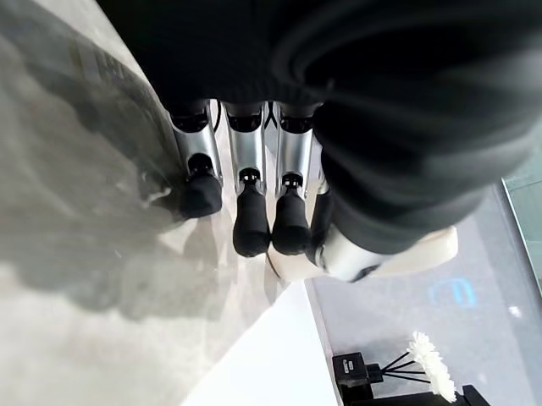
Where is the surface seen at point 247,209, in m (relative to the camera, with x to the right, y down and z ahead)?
(-0.014, -0.004, 0.128)

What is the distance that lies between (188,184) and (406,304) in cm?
77.5

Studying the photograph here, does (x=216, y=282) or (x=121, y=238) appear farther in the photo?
(x=216, y=282)

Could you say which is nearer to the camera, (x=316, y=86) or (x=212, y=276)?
(x=316, y=86)

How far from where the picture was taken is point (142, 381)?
0.079 metres

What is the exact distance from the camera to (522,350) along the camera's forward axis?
0.699 m

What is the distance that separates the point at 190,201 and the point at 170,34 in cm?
7.1

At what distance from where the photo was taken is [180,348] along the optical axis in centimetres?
9.7

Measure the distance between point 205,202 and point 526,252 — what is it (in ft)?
2.932

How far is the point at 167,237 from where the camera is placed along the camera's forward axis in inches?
4.31

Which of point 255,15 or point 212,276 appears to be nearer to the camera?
point 255,15

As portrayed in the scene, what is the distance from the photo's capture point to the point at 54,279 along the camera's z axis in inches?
2.49

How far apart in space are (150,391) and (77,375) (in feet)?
0.081

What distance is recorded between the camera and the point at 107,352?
7.1 cm

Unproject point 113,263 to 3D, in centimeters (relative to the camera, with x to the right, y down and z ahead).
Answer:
(-4.9, 1.4, 8.1)

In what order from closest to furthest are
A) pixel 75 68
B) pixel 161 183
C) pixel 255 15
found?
pixel 255 15 → pixel 75 68 → pixel 161 183

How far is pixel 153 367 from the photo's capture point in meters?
0.084

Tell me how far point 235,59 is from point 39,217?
60 millimetres

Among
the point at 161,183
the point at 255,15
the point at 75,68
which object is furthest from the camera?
the point at 161,183

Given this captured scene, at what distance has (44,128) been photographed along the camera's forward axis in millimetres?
71

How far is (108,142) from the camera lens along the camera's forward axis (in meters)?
0.092

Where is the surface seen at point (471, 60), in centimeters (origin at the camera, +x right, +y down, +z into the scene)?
(2.9, -2.4, 4.0)

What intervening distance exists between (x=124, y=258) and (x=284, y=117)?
8.4 cm
